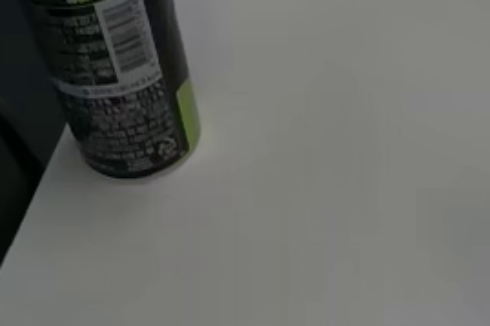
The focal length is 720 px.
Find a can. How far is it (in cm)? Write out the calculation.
Location: (102, 35)
Edges: (40, 50), (177, 18)
Apparent size = √((177 − 40)² + (50 − 18)²) = 141 px
Physical size ≈ 4.9 cm
Distance from the camera = focal length × physical size / apparent size = 720 × 4.9 / 141 = 25.0 cm
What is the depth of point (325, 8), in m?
0.358
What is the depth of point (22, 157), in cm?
48.3
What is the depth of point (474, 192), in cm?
26.8
